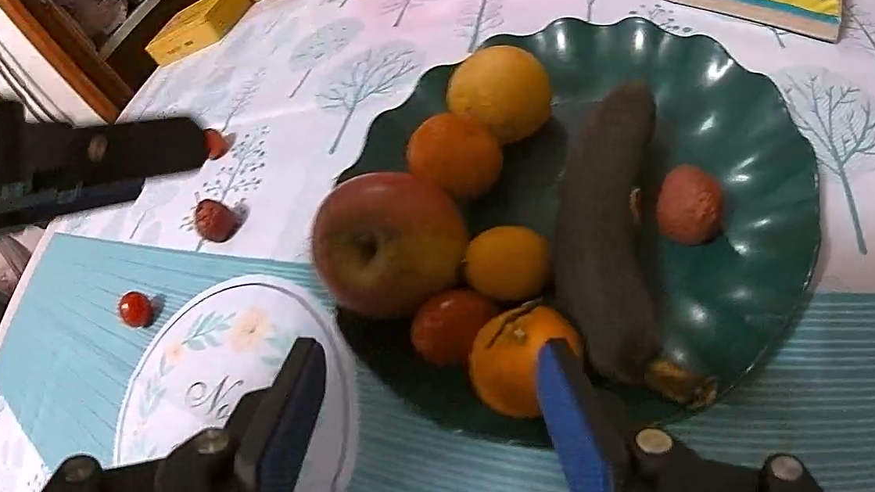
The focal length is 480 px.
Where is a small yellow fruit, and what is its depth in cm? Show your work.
Pixel: (507, 262)
Opposite edges: (464, 265), (550, 265)
Apparent span = 550 - 464 = 86 px
True span ≈ 3.5 cm
Distance from the camera = focal length × true span / apparent span = 480 × 3.5 / 86 = 19.5 cm
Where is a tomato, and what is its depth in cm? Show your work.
Pixel: (450, 325)
Opposite edges: (425, 360), (474, 291)
Apparent span = √((474 - 425)² + (360 - 291)²) = 85 px
True span ≈ 3.4 cm
Distance from the camera = focal length × true span / apparent span = 480 × 3.4 / 85 = 19.2 cm
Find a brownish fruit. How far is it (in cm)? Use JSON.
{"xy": [689, 203], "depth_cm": 17.1}
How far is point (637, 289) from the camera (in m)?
0.163
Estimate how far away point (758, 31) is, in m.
0.242
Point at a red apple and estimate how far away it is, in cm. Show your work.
Pixel: (386, 241)
Opposite edges: (323, 284), (450, 198)
Apparent span = √((450 - 323)² + (284 - 198)²) = 153 px
True span ≈ 6.4 cm
Distance from the camera = focal length × true span / apparent span = 480 × 6.4 / 153 = 20.1 cm
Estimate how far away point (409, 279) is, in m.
0.186
